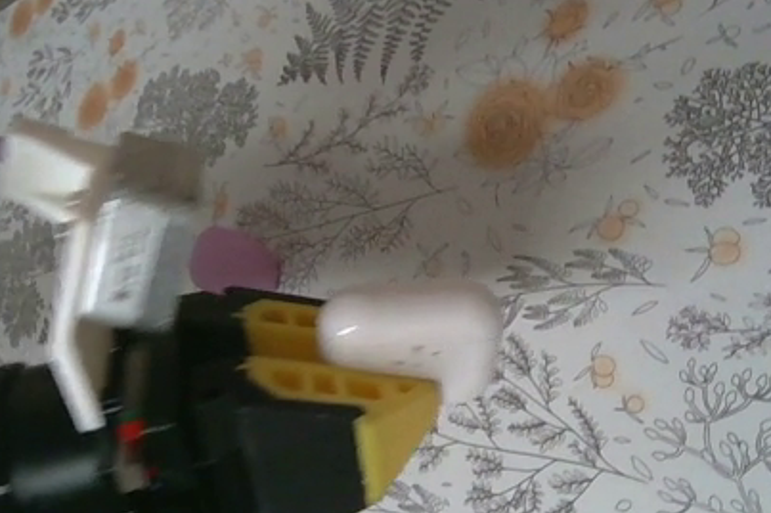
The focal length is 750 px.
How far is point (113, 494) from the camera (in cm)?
20.8
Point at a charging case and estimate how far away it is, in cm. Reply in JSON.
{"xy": [410, 335], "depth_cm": 22.5}
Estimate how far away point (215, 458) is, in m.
0.210
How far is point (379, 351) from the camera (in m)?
0.224
